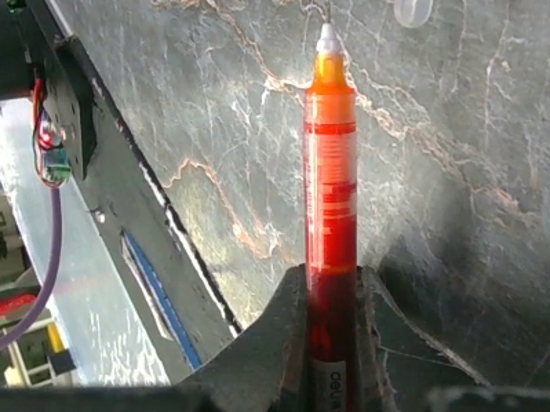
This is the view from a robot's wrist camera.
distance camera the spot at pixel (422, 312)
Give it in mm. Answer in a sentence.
That's 134 millimeters.
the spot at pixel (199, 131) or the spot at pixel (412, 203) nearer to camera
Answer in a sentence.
The spot at pixel (412, 203) is nearer the lens.
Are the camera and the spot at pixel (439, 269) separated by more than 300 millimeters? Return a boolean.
False
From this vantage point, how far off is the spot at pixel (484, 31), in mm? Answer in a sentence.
It's about 100 millimeters away.
